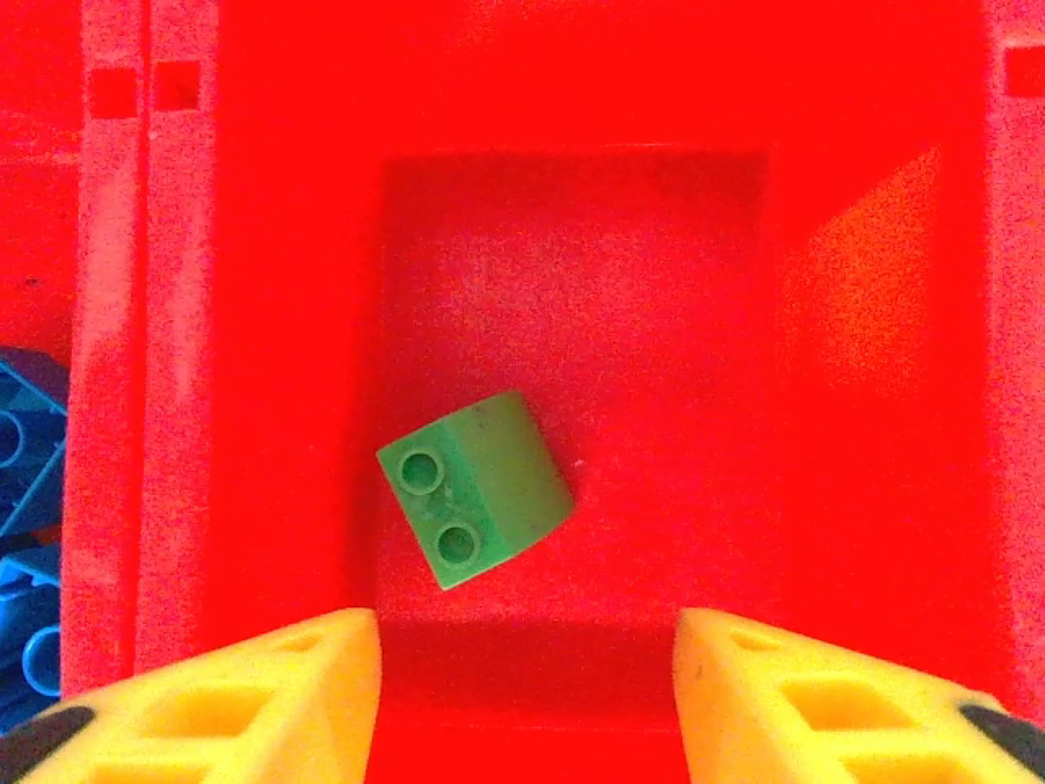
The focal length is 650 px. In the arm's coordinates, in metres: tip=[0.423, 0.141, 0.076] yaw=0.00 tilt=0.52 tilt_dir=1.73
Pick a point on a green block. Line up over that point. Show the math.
Green block: pixel (477, 482)
Spot straight below the gripper: (548, 561)
Offset right in the image ≈ -0.013 m
Offset up in the image ≈ 0.021 m
Image right, in the arm's axes = (cos(yaw), sin(yaw)) = (cos(0.00), sin(0.00)) = (1.000, 0.000)
Image up, in the arm's axes = (-sin(yaw), cos(yaw)) = (0.000, 1.000)
Move = offset right × image right + offset up × image up = -0.013 × (1.000, 0.000) + 0.021 × (0.000, 1.000) = (-0.013, 0.021) m
New position = tip + move = (0.423, 0.141) + (-0.013, 0.021) = (0.410, 0.162) m
Length of the move = √((-0.013)² + 0.021²) = 0.025 m
Lined up before the move (within 0.02 m)? 0.025 ≥ 0.02, so no
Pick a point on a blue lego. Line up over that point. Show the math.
Blue lego: pixel (35, 383)
Spot straight below the gripper: (548, 561)
Offset right in the image ≈ -0.111 m
Offset up in the image ≈ 0.043 m
Image right, in the arm's axes = (cos(yaw), sin(yaw)) = (cos(0.00), sin(0.00)) = (1.000, 0.000)
Image up, in the arm's axes = (-sin(yaw), cos(yaw)) = (0.000, 1.000)
Move = offset right × image right + offset up × image up = -0.111 × (1.000, 0.000) + 0.043 × (0.000, 1.000) = (-0.111, 0.043) m
New position = tip + move = (0.423, 0.141) + (-0.111, 0.043) = (0.312, 0.184) m
Length of the move = √((-0.111)² + 0.043²) = 0.119 m
Lined up before the move (within 0.02 m)? 0.119 ≥ 0.02, so no
